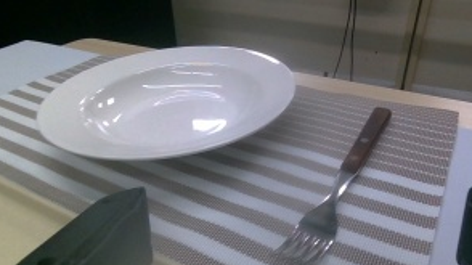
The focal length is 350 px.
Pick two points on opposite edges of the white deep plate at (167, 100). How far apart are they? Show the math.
True size ≈ 20.0 cm
Edges: (37, 119), (293, 87)
Size in the image = √((293 − 37)² + (119 − 87)²) = 258 px
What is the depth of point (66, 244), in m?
0.06
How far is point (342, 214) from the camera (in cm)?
22.3
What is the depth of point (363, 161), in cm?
25.6
